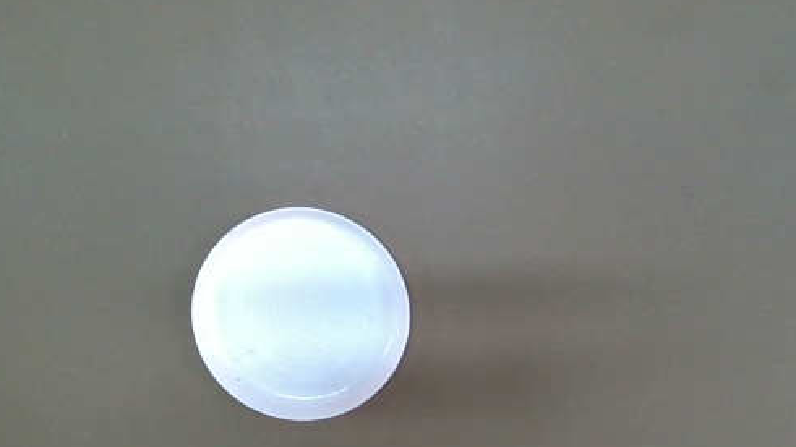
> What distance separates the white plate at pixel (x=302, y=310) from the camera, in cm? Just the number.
54.7
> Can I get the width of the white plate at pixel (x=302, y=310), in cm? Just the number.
18.3
